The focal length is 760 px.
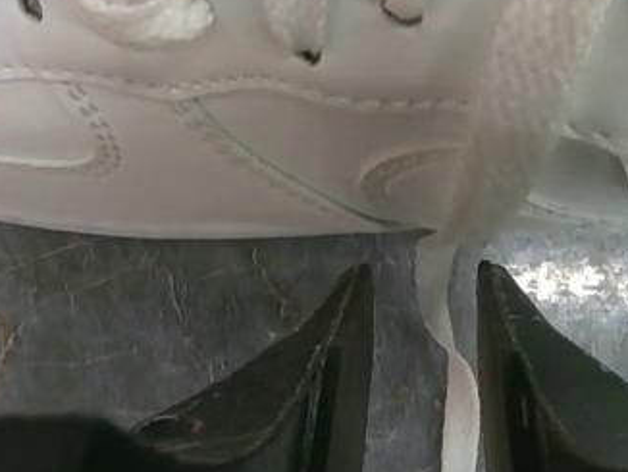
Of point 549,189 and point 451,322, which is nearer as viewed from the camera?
point 549,189

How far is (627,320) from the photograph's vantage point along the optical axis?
0.167m

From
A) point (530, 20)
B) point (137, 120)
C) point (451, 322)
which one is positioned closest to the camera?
point (530, 20)

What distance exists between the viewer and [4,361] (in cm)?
18.4

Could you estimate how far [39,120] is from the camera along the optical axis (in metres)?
0.115

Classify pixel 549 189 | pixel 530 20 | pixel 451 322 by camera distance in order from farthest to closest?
pixel 451 322 → pixel 549 189 → pixel 530 20

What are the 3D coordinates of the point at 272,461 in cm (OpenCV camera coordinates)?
(-0.3, 1.8, 6.3)

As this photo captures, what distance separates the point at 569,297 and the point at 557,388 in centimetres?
8.6

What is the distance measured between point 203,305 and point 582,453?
12.5 cm

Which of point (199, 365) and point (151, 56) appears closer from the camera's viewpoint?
point (151, 56)

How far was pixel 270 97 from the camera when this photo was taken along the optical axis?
91mm

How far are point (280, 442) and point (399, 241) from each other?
0.102 metres

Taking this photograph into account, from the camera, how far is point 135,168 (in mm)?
120

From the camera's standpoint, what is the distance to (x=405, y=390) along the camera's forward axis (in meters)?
0.176

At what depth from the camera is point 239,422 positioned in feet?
0.259

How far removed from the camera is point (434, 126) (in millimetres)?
82

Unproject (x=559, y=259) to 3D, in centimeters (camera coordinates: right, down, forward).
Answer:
(5.6, 0.5, 16.6)

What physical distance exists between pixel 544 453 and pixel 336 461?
35 mm

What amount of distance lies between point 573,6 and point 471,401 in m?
0.131

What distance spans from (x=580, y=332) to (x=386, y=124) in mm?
105

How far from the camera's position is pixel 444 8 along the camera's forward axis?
67mm

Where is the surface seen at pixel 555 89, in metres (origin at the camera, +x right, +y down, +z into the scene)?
(0.021, -0.013, 0.063)
